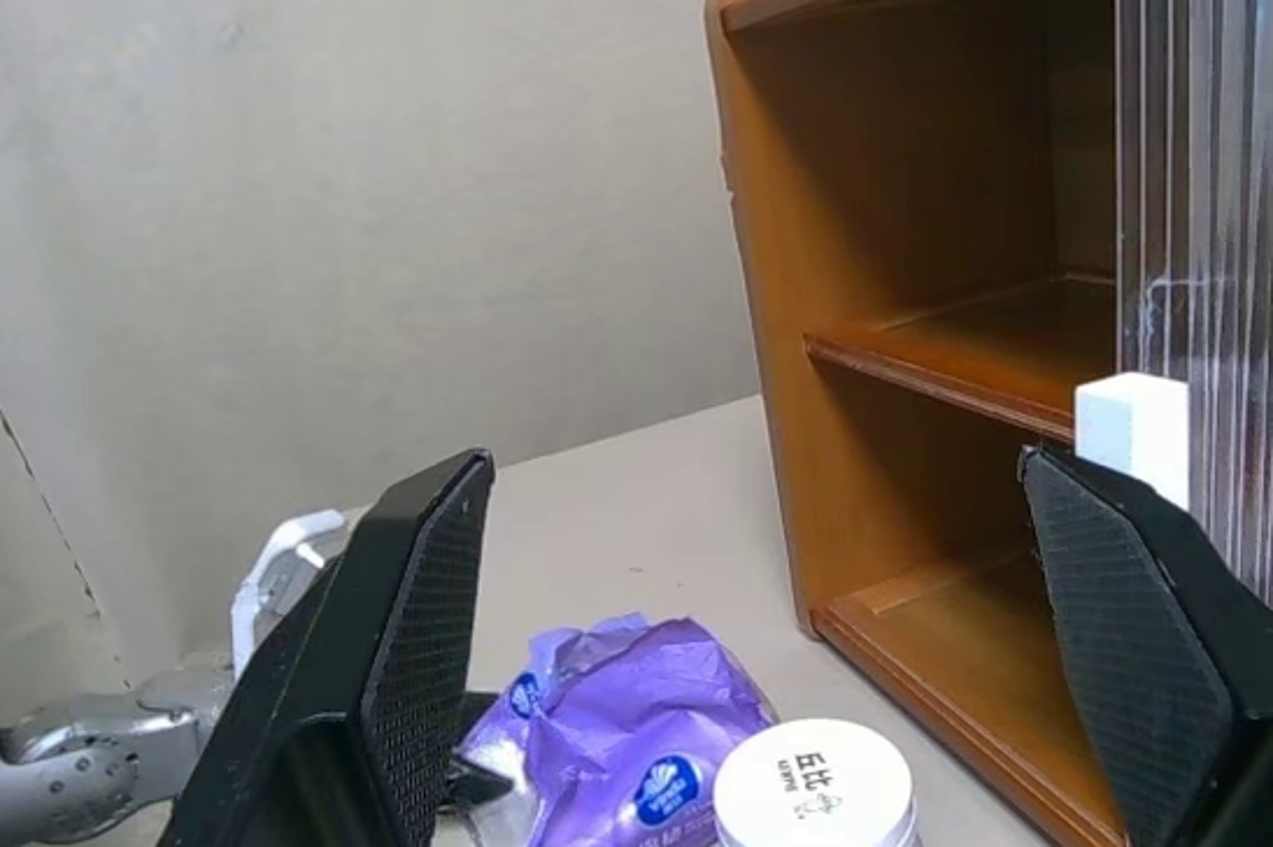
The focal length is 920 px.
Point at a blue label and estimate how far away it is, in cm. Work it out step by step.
Position in the image: (673, 783)
Edge pixels: (635, 811), (692, 767)
Size in pixels = √((692 − 635)² + (811 − 767)²) = 72 px
Physical size ≈ 2.4 cm
Distance from the camera = focal length × physical size ÷ size in pixels = 920 × 2.4 ÷ 72 = 30.7 cm
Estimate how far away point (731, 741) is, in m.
0.33
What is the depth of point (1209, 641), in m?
0.07
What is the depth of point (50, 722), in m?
0.38
